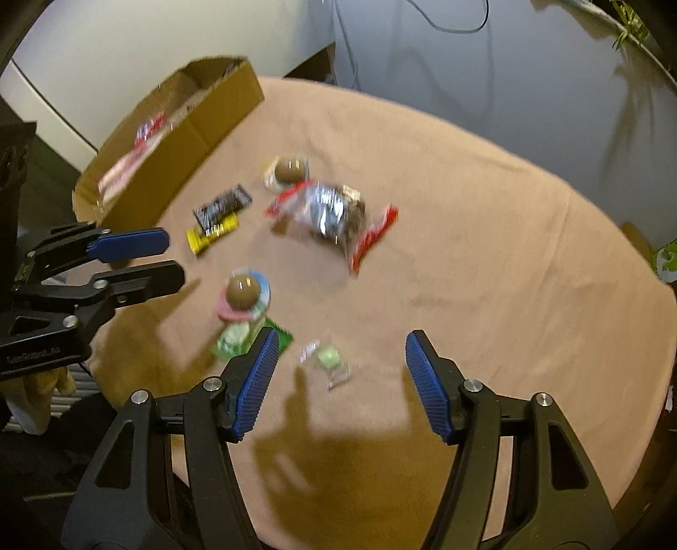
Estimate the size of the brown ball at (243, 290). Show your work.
Actual size ≈ 2.6 cm
Edge pixels: (243, 273), (243, 310)
Size in pixels = 310 - 273 = 37 px
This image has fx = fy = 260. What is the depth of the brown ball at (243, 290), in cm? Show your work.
Distance from the camera = focal length · actual size / size in pixels = 260 · 2.6 / 37 = 18.3 cm
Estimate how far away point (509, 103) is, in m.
0.419
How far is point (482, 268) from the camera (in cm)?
16.7
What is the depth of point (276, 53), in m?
0.421
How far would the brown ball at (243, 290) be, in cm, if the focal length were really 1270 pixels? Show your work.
Distance from the camera = focal length · actual size / size in pixels = 1270 · 2.6 / 37 = 89.2 cm
